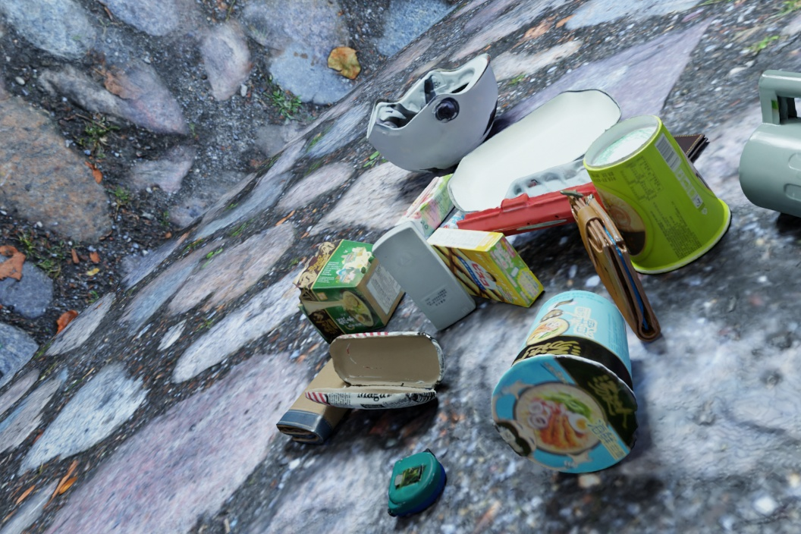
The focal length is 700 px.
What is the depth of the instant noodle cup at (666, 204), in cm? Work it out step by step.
Opposite edges: (623, 120), (694, 260)
True size ≈ 15.1 cm
Apparent size = √((694 - 623)² + (260 - 120)²) = 157 px
Distance = focal length · true size / apparent size = 700 · 15.1 / 157 = 67.3 cm
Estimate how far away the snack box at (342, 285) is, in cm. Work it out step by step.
Opposite edges: (320, 244), (379, 329)
True size ≈ 14.1 cm
Apparent size = √((379 - 320)² + (329 - 244)²) = 103 px
Distance = focal length · true size / apparent size = 700 · 14.1 / 103 = 95.8 cm
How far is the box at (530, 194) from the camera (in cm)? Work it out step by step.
Opposite edges: (459, 227), (592, 183)
True size ≈ 16.3 cm
Apparent size = √((592 - 459)² + (227 - 183)²) = 140 px
Distance = focal length · true size / apparent size = 700 · 16.3 / 140 = 81.5 cm
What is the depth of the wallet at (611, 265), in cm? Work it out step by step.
Opposite edges: (577, 191), (650, 342)
True size ≈ 15.1 cm
Apparent size = √((650 - 577)² + (342 - 191)²) = 168 px
Distance = focal length · true size / apparent size = 700 · 15.1 / 168 = 62.9 cm
